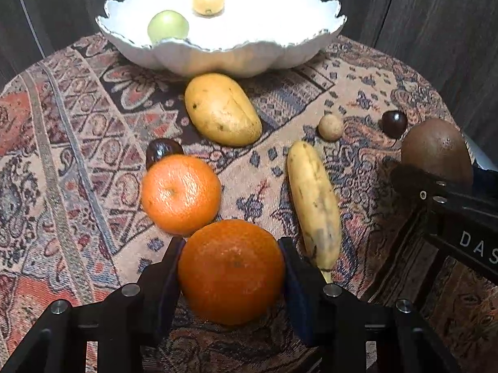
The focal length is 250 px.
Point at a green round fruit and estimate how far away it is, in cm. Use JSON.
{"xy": [169, 24], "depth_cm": 22.4}
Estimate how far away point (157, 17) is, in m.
0.227
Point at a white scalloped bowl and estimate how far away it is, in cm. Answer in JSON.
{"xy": [271, 24], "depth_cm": 29.8}
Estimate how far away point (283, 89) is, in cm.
23.5
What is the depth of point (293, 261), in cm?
9.5
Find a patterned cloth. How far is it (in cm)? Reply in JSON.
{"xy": [41, 218], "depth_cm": 15.4}
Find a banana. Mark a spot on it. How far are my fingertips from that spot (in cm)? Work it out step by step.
Where the fingertips would meet: at (230, 244), depth ≈ 13.1 cm
Banana: at (314, 199), depth ≈ 14.2 cm
Forward = object depth - fingertip depth = 14.2 - 13.1 = 1.1 cm
Right of the fingertips ≈ 4.9 cm
Down from the fingertips ≈ -2.3 cm
Straight-line distance = √(forward² + right² + down²) = √(1.1² + 4.9² + (-2.3)²) = 5.5 cm
